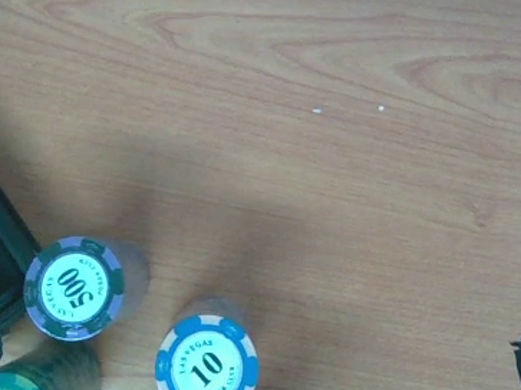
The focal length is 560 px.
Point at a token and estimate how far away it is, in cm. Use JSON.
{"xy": [85, 284], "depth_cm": 22.3}
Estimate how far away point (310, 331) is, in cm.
28.5
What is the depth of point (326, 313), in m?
0.288
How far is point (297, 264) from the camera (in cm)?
29.3
